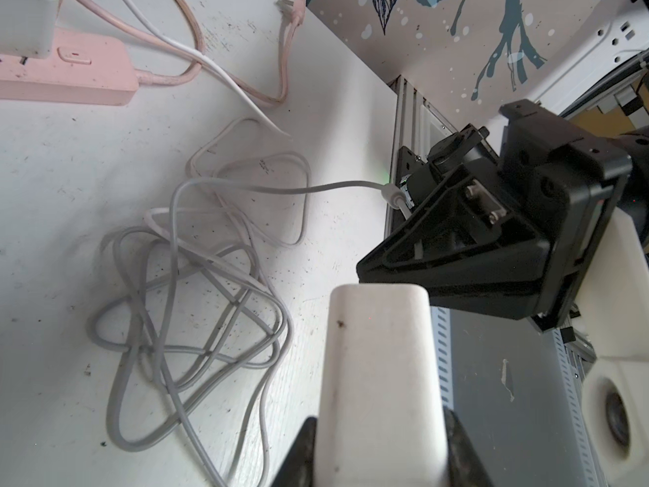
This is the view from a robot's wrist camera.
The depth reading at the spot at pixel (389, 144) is 56 centimetres.
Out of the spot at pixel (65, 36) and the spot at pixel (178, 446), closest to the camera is the spot at pixel (178, 446).
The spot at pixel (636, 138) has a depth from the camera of 14 centimetres.
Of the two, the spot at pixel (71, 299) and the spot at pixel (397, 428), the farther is the spot at pixel (71, 299).
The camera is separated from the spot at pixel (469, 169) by 16 centimetres.
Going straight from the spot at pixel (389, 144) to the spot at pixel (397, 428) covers 53 centimetres.
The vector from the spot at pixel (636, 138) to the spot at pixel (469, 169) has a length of 8 centimetres.
